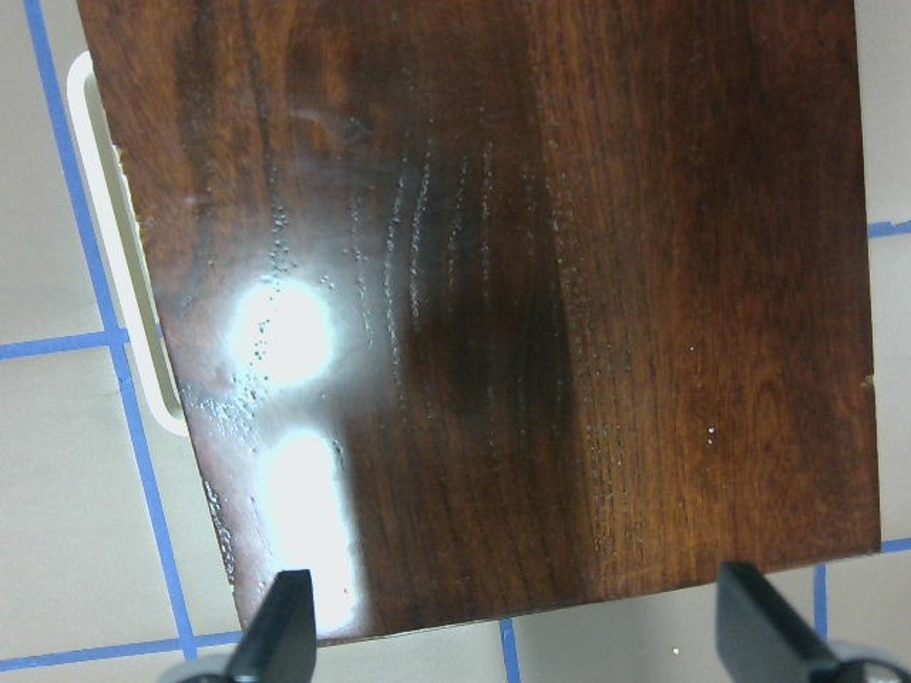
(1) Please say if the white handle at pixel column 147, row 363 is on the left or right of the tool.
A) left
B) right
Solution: A)
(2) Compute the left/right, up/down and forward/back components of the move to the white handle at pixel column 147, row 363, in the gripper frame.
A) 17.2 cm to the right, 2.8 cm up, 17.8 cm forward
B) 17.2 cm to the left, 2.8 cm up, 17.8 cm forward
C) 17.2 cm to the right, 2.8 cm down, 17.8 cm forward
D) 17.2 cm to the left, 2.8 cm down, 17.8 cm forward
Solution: B)
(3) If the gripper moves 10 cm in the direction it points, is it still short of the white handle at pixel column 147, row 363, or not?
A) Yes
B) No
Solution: A)
